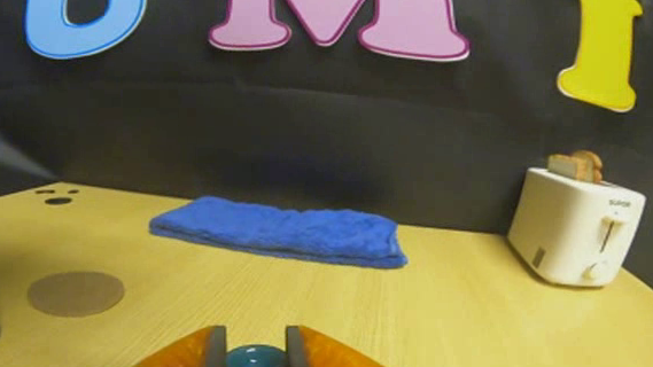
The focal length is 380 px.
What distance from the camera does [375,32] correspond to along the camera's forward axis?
1.737 feet

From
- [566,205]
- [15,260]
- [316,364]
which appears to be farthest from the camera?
[566,205]

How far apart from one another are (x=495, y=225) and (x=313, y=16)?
51.6 centimetres

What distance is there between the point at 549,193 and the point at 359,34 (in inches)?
15.33

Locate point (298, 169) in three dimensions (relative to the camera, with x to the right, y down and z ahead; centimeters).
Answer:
(-4.7, -2.8, 63.2)

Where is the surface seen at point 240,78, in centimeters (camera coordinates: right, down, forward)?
(-13.8, -20.1, 57.7)

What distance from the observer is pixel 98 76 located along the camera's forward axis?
0.578 m

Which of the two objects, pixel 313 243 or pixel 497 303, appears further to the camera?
pixel 313 243

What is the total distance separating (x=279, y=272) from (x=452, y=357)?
0.756 feet

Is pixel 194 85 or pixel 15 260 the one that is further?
pixel 194 85

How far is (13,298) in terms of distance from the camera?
0.796 feet

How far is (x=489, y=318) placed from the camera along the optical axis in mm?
340

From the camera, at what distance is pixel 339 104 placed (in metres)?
0.582

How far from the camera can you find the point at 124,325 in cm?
25.7

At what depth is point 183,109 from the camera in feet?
1.970

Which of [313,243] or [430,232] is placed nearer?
[313,243]

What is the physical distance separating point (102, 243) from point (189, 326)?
0.241 meters

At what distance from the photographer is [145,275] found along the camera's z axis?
1.174 feet

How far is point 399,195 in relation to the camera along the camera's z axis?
631 millimetres

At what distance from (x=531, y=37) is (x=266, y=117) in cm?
49.1

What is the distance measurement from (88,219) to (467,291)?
0.578m

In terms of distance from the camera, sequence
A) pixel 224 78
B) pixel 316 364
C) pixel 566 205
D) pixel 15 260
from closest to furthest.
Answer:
1. pixel 316 364
2. pixel 15 260
3. pixel 566 205
4. pixel 224 78

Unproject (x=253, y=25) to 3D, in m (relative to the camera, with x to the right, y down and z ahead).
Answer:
(-0.108, -0.295, 0.540)
